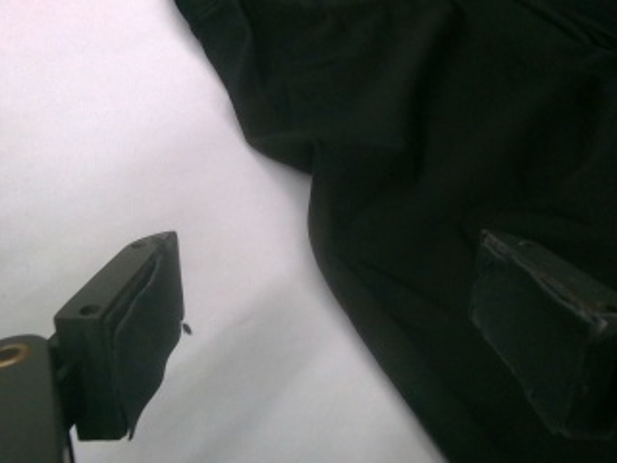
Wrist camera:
**Question:** Distance of point column 39, row 182 from the lens?
[a] 471 mm [b] 814 mm [c] 273 mm [d] 158 mm
**Answer:** d

**Question:** distance from point column 349, row 161 to point column 39, row 182?
[a] 63 mm [b] 126 mm
**Answer:** b

**Question:** What's the camera depth reading for point column 538, row 124?
[a] 83 mm [b] 130 mm [c] 205 mm [d] 323 mm
**Answer:** c

